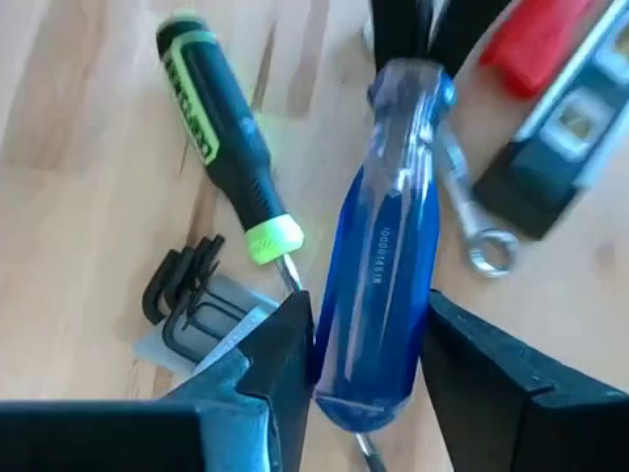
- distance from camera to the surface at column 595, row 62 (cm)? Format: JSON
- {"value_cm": 20}
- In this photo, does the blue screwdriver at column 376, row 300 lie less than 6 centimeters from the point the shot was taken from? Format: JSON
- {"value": false}
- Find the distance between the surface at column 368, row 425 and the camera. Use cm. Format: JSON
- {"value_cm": 9}
